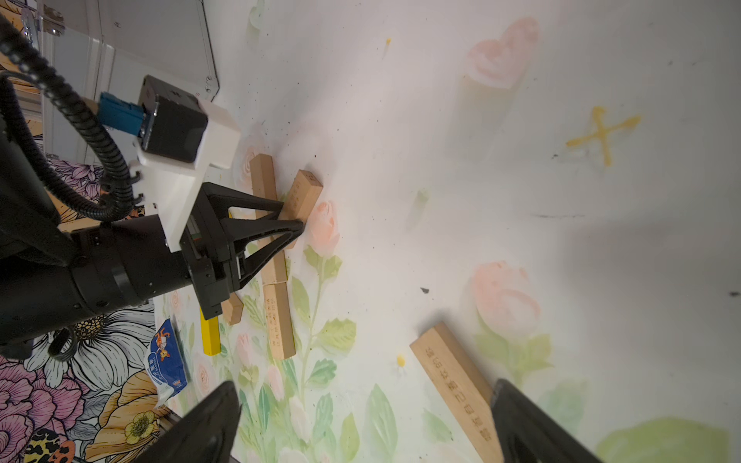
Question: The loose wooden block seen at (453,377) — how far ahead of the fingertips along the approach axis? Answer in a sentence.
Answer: Along where the gripper points, the separation between its tips and the loose wooden block seen at (453,377) is 46 millimeters.

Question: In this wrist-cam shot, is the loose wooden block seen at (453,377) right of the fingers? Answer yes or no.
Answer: Yes.

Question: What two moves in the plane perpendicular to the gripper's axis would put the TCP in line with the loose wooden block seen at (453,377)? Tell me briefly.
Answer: The gripper should go 54 millimeters right and 53 millimeters down.

